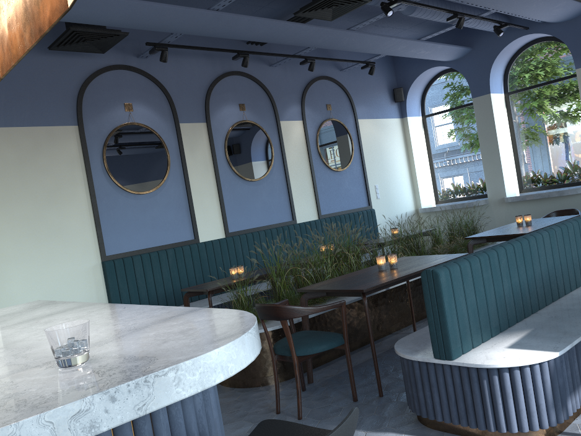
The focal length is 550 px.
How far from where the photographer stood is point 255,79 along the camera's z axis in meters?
7.82

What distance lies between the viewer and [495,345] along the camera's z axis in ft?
10.2

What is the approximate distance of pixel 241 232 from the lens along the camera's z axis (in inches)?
291

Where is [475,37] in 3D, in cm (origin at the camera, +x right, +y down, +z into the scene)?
(299, -292, 896)

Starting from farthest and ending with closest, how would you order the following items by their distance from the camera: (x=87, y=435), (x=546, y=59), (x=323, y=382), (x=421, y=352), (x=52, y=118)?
(x=546, y=59) > (x=52, y=118) > (x=323, y=382) > (x=421, y=352) > (x=87, y=435)

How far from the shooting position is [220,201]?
7209 millimetres

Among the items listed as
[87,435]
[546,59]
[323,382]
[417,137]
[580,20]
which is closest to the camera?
[87,435]

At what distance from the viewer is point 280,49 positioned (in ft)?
27.0

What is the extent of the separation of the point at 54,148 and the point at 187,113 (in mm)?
1789

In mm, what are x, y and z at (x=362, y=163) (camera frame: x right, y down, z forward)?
(1210, -920, 9251)

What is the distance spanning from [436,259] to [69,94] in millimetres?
4263

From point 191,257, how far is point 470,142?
18.6 feet

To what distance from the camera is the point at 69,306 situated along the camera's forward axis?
8.93 ft

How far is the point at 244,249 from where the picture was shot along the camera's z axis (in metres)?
7.33

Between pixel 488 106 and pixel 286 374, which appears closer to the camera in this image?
pixel 286 374

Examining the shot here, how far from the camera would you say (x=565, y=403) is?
287 cm

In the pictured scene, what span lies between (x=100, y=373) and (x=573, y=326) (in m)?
2.89

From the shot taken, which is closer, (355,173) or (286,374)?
(286,374)

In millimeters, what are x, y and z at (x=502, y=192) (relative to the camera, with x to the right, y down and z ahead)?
(3439, -417, 8971)

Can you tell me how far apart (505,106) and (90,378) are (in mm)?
9202

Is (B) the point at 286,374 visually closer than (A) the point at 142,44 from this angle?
Yes

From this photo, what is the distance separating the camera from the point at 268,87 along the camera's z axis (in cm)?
801

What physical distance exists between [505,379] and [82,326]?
223 cm
